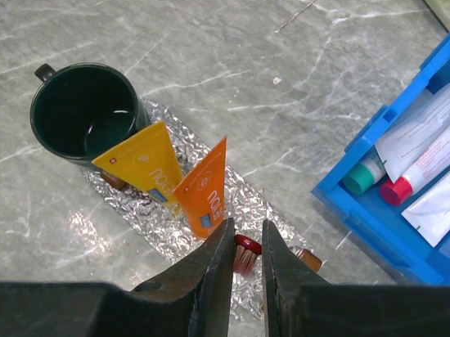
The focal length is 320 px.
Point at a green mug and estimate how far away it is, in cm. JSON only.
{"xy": [87, 108], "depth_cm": 32.4}
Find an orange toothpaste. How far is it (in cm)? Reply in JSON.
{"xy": [200, 194], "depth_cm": 20.6}
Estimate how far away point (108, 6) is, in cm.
39.5
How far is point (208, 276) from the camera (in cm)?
8.3
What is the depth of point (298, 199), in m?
0.352
